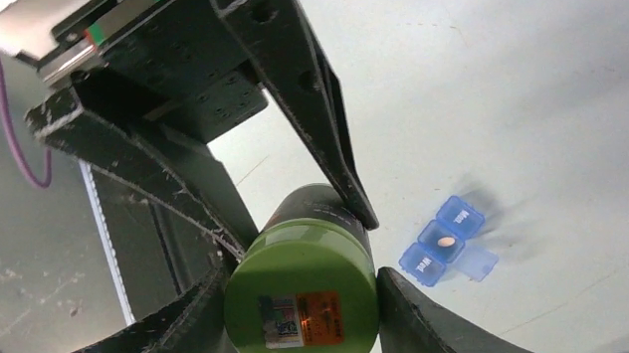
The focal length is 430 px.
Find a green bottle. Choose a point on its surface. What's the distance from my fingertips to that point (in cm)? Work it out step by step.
Where the fingertips would meet: pixel (304, 274), depth: about 14.9 cm
Green bottle: pixel (301, 305), depth: about 13.0 cm
Ahead = object depth - fingertip depth = 13.0 - 14.9 = -1.9 cm
Right of the fingertips: about -0.1 cm
Down from the fingertips: about 0.7 cm
Total distance = sqrt(ahead^2 + right^2 + down^2) = sqrt((-1.9)^2 + (-0.1)^2 + 0.7^2) = 2.0 cm
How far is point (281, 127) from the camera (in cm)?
46.8
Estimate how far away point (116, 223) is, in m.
0.484
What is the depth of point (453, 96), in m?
0.440
